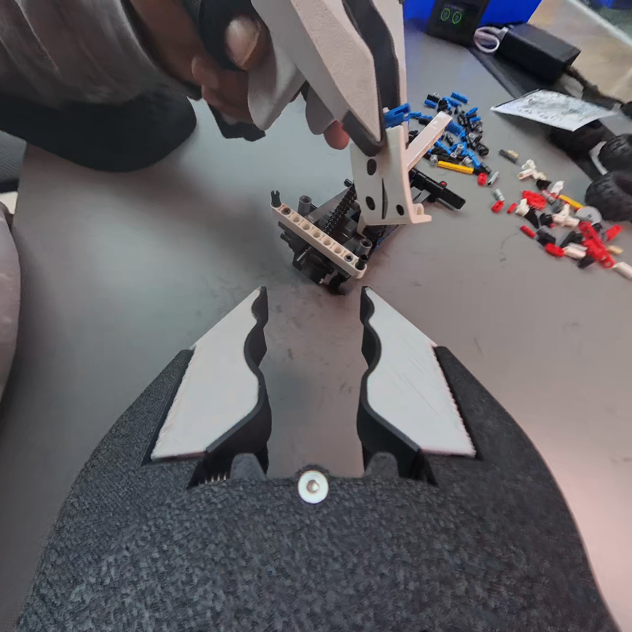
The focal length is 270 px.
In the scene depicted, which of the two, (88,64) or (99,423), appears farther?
(88,64)

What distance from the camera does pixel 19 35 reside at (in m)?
0.18

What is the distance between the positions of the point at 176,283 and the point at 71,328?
70 mm

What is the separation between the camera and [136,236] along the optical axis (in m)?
0.21

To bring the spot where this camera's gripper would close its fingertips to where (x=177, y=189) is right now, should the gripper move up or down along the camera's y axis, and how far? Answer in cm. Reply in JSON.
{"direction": "up", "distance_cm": 9.8}

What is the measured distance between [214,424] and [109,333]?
15.7 cm

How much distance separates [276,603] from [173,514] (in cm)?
2.3

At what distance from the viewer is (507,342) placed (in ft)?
0.70

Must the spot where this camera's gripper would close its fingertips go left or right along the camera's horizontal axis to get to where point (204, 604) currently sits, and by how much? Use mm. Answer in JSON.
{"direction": "left", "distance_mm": 16}

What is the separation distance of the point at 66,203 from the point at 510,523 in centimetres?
31.8

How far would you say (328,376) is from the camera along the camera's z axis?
184 mm

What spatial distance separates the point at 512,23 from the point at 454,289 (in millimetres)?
622

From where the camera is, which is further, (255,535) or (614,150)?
(614,150)

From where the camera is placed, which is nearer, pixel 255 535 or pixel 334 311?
pixel 255 535

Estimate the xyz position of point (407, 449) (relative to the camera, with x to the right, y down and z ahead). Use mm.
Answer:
(22, 32, 64)

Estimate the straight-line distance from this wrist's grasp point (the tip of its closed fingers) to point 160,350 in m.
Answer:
0.11

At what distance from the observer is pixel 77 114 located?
0.23 meters

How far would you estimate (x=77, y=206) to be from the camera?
0.706ft

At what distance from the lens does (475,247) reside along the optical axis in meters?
0.25

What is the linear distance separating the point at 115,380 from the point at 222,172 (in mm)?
198

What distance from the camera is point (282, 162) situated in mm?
267

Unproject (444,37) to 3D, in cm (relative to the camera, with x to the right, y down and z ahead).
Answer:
(20.6, -44.6, 42.4)

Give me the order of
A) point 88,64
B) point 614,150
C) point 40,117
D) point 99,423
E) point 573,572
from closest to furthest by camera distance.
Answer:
1. point 573,572
2. point 99,423
3. point 88,64
4. point 40,117
5. point 614,150

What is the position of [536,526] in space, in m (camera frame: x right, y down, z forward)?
(0.041, 0.040, 0.050)

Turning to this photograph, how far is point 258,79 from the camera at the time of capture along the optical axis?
0.12 metres

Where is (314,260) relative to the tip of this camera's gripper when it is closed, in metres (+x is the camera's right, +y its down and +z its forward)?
(-0.001, -0.022, 0.021)

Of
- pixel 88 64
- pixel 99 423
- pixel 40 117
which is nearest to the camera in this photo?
pixel 99 423
